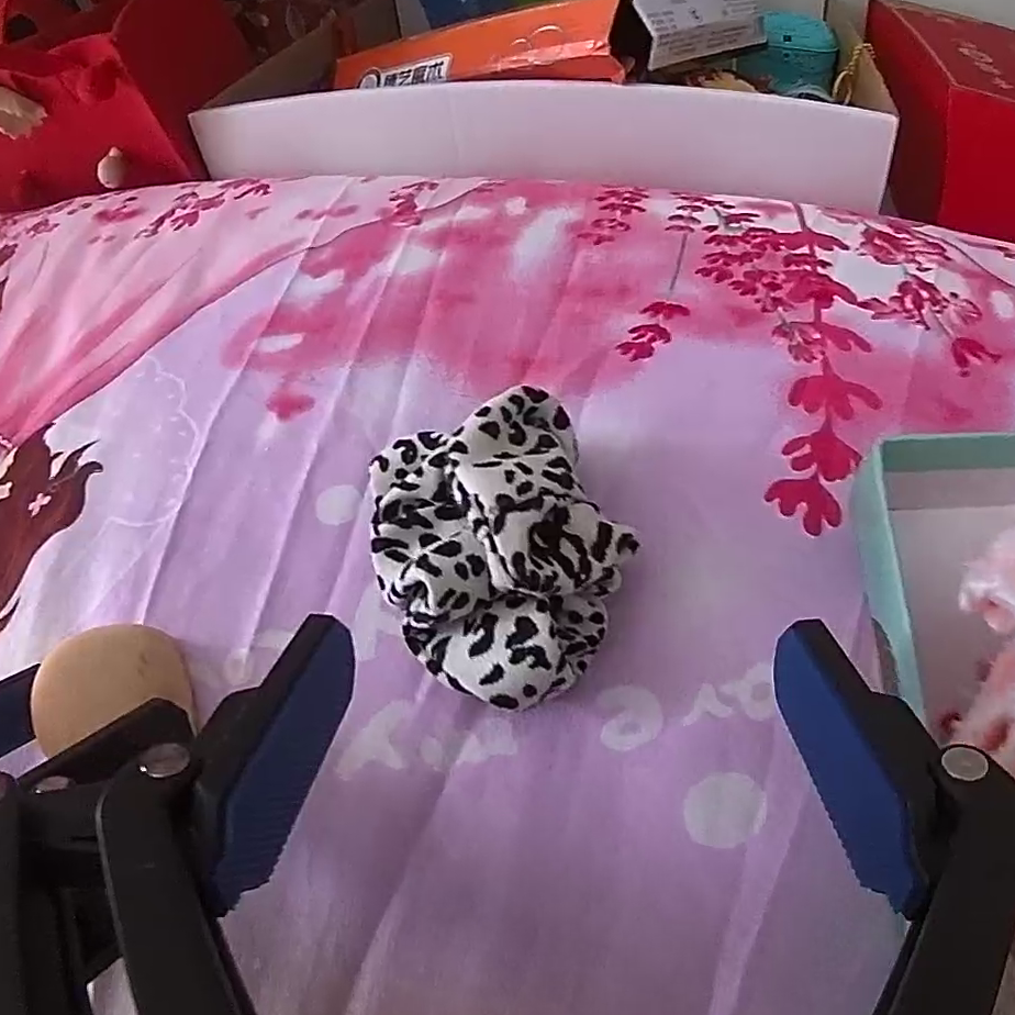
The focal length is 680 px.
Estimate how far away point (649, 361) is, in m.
0.219
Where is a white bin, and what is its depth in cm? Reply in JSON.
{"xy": [546, 135], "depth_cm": 31.0}
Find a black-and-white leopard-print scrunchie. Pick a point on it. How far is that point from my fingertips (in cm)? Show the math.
Where the fingertips would meet: pixel (562, 629), depth ≈ 12.9 cm
Black-and-white leopard-print scrunchie: pixel (497, 557), depth ≈ 13.2 cm
Ahead = object depth - fingertip depth = 13.2 - 12.9 = 0.3 cm
Right of the fingertips ≈ -1.3 cm
Down from the fingertips ≈ -1.4 cm
Straight-line distance = √(ahead² + right² + down²) = √(0.3² + (-1.3)² + (-1.4)²) = 1.9 cm
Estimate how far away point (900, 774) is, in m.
0.069
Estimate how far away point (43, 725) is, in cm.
12.4
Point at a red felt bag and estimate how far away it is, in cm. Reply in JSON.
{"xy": [42, 97], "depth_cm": 31.2}
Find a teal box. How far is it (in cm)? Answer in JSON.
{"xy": [877, 535], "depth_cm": 14.8}
